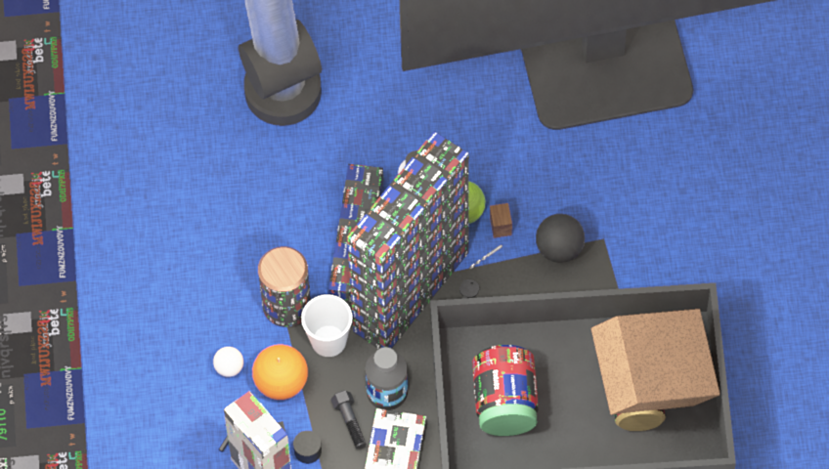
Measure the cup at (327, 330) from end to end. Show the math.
Physical size ≈ 8.2 cm
Opposite edges: (327, 295), (327, 356)
Size in pixels = 356 - 295 = 61 px
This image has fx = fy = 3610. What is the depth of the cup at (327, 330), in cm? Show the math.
Depth = focal length × physical size / size in pixels = 3610 × 8.2 / 61 = 485.3 cm
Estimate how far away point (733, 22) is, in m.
5.056
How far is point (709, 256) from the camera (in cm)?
489.8
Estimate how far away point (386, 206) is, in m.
4.607
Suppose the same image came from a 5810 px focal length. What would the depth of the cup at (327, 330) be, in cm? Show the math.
Depth = focal length × physical size / size in pixels = 5810 × 8.2 / 61 = 781.0 cm
